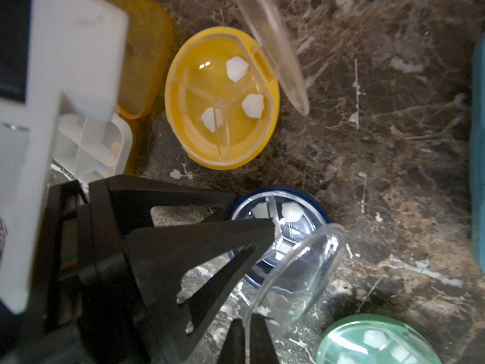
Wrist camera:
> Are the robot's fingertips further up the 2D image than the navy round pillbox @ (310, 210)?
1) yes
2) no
2) no
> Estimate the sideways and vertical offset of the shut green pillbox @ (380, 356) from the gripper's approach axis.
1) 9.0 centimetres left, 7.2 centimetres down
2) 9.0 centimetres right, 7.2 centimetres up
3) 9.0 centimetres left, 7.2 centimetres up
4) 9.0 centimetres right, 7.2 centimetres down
4) 9.0 centimetres right, 7.2 centimetres down
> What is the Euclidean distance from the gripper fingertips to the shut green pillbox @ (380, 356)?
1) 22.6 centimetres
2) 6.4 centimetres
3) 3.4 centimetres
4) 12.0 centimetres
4) 12.0 centimetres
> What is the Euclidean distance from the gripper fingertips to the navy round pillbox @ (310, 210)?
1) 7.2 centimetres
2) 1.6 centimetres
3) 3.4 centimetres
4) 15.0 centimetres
1) 7.2 centimetres
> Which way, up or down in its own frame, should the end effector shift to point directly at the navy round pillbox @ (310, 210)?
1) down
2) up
2) up
